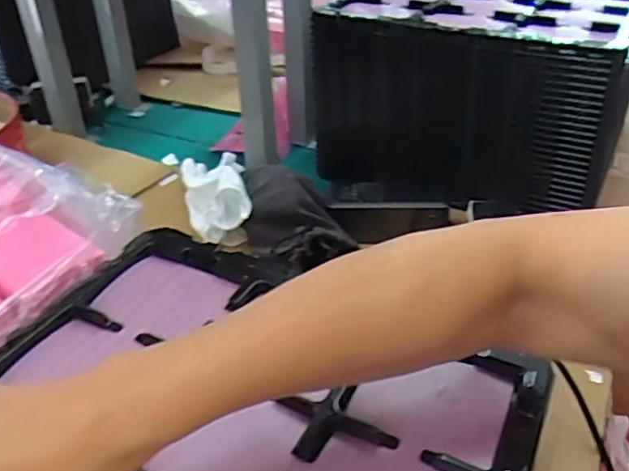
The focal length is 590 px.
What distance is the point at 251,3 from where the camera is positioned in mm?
671

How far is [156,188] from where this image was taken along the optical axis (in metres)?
0.739

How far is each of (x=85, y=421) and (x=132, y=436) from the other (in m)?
0.019

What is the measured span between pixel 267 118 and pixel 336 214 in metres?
0.196

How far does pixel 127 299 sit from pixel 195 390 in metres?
0.219

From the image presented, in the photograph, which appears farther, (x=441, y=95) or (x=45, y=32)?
(x=45, y=32)

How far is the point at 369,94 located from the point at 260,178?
178 mm

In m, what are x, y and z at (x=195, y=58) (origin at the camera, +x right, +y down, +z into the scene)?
(-0.218, -0.327, 1.090)

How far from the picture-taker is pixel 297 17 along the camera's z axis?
33.00 inches

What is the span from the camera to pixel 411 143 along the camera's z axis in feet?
2.338

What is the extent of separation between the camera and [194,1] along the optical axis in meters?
1.183

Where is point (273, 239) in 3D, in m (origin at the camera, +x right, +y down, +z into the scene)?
(-0.041, 0.004, 0.602)

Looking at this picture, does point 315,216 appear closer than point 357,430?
No

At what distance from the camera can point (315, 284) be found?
0.959 ft

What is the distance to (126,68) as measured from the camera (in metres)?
0.971

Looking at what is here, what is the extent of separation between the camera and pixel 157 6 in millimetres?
1100

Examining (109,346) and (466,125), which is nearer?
(109,346)

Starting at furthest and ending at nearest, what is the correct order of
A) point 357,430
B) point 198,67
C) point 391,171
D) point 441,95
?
point 198,67, point 391,171, point 441,95, point 357,430

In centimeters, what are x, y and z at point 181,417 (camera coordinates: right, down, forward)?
(-5.4, 7.5, 24.7)

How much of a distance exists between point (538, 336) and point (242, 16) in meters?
0.524

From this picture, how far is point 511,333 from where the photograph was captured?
1.021ft

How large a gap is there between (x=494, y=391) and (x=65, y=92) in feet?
2.417

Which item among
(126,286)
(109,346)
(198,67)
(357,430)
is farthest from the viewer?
(198,67)
